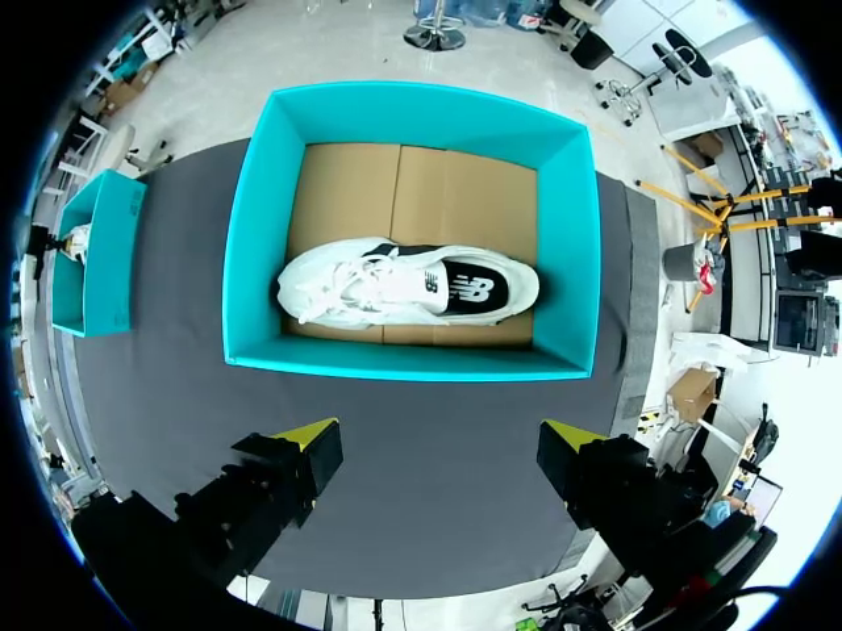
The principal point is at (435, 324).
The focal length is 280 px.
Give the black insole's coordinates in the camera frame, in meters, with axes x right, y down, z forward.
(0.042, -0.041, 0.318)
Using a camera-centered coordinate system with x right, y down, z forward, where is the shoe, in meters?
(-0.086, -0.040, 0.265)
